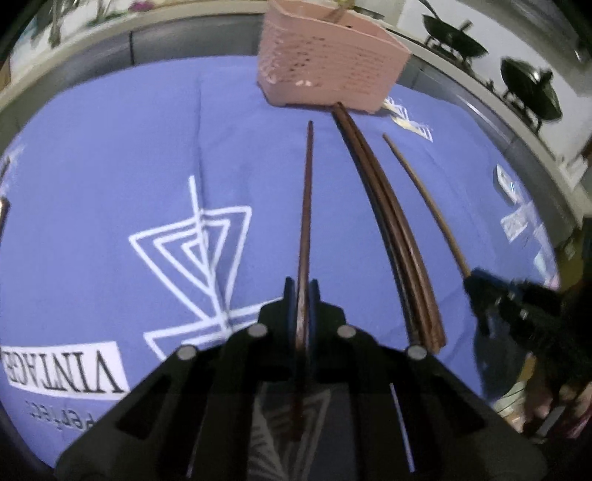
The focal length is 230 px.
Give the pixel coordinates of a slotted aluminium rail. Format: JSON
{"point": null}
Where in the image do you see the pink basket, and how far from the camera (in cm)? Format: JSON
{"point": [329, 74], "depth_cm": 19.6}
